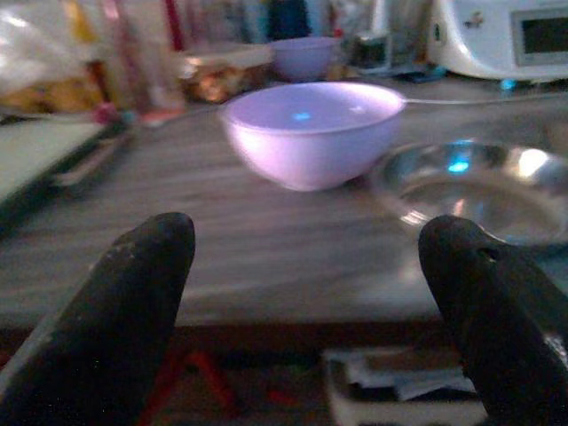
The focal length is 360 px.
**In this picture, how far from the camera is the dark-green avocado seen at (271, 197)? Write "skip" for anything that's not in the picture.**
skip

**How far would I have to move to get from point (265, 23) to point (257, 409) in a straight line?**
0.833 m

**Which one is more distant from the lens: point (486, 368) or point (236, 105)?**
point (236, 105)

